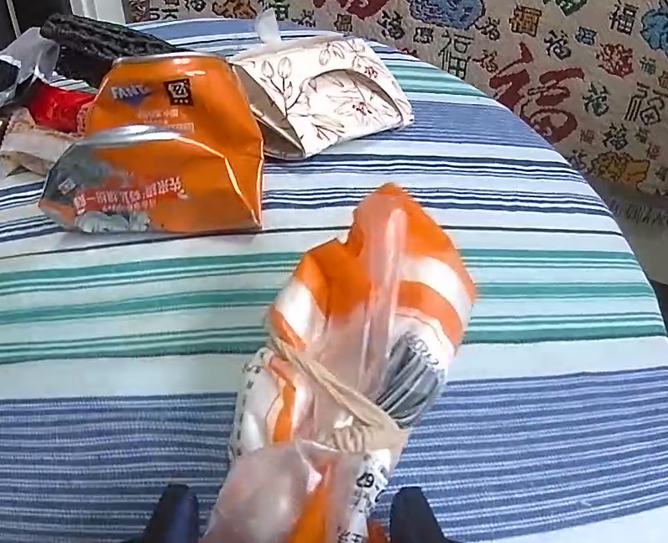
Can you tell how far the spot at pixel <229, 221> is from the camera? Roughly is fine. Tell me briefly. The spot at pixel <229, 221> sits about 19 centimeters away.
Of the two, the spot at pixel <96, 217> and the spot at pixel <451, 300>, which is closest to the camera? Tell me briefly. The spot at pixel <451, 300> is closest.
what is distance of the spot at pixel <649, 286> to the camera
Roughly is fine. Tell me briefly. Approximately 20 centimeters.
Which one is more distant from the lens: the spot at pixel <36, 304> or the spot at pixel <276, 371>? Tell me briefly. The more distant is the spot at pixel <36, 304>.
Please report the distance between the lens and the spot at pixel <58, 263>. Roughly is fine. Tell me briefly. I'd estimate 19 centimeters.
